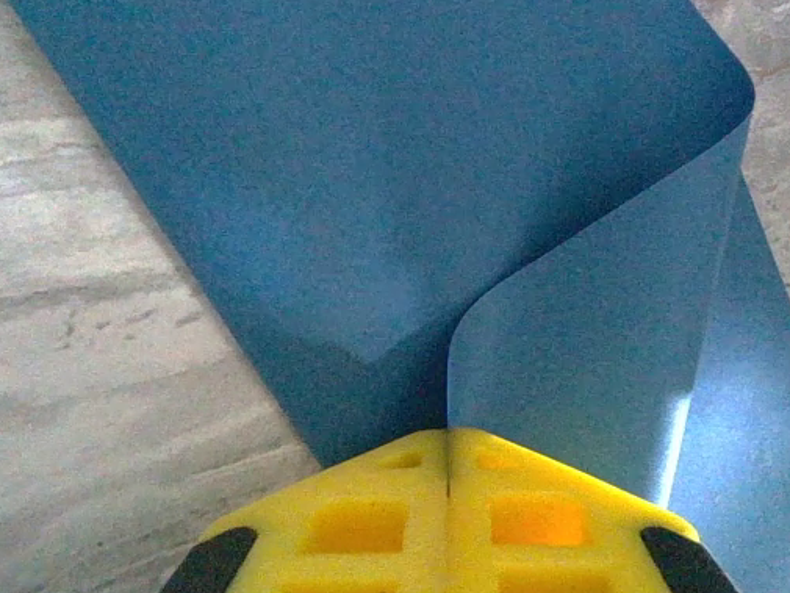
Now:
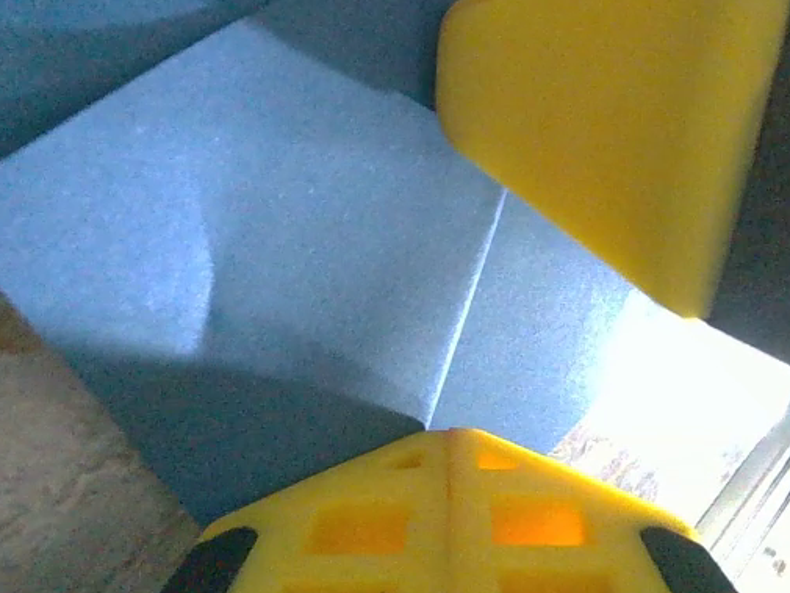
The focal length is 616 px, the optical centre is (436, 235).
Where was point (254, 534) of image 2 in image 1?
on the gripper
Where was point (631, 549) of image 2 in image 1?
on the gripper
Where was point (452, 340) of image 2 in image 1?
[666, 475]
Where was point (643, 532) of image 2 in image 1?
on the gripper
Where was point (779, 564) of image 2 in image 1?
out of view
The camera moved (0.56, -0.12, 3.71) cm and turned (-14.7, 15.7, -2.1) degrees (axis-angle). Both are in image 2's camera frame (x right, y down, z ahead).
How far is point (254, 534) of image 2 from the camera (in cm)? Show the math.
In image 1: it moves with the camera, so can't triangulate
Depth by eye ≈ 6.3 cm
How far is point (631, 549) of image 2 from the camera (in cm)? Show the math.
In image 1: it moves with the camera, so can't triangulate
Depth by eye ≈ 5.9 cm
